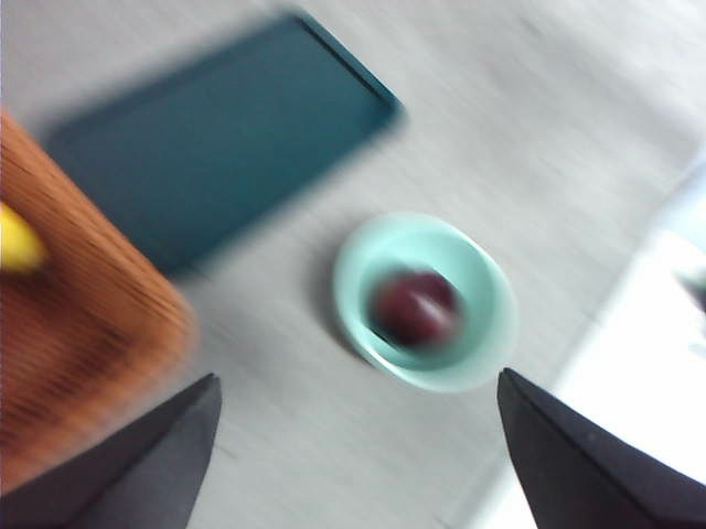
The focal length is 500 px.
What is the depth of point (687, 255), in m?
0.505
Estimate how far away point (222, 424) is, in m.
0.322
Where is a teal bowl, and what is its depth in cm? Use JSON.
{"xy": [393, 243], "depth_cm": 38.0}
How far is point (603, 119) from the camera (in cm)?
55.0
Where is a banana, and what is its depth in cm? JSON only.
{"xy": [23, 252], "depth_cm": 28.8}
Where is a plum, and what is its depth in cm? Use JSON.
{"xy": [415, 303], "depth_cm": 33.5}
